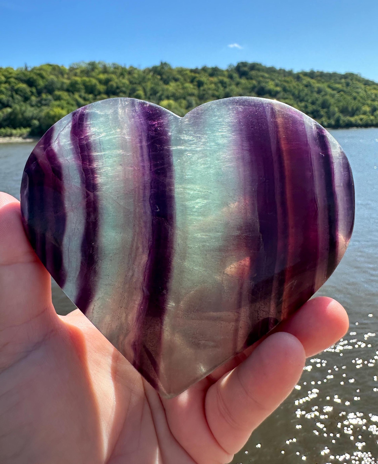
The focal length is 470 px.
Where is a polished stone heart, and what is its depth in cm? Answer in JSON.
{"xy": [188, 224], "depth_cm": 12.2}
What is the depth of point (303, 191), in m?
0.125
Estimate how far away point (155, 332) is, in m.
0.125
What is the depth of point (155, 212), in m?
0.122
